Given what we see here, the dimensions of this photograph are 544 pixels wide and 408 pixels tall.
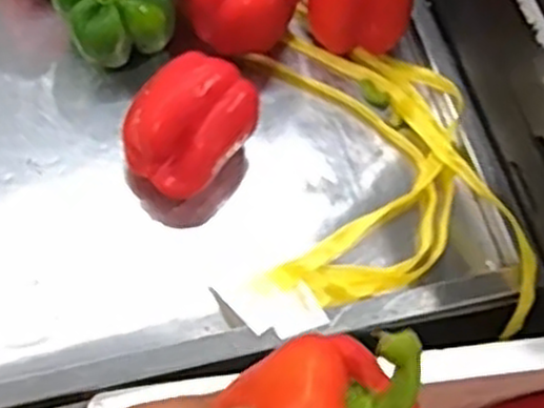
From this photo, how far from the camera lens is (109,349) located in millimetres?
589

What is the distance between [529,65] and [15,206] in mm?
405

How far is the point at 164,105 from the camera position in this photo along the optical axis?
1.979 feet

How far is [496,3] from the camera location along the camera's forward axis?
0.66 metres

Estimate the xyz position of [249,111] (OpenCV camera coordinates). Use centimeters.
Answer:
(-1.9, -7.0, 62.9)

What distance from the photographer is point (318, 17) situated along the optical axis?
707 mm

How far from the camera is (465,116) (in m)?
0.70

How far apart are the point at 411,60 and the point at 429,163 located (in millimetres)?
114

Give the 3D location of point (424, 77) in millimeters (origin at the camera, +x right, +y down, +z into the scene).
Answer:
(126, -107, 719)

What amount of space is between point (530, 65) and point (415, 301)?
192 mm

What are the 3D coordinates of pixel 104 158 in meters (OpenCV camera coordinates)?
(-0.139, -0.037, 0.664)

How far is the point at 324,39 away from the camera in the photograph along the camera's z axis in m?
0.72

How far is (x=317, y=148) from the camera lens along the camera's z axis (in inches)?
27.19

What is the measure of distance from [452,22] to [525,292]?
0.777ft

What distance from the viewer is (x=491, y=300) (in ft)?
2.10

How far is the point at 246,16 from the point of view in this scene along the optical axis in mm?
673
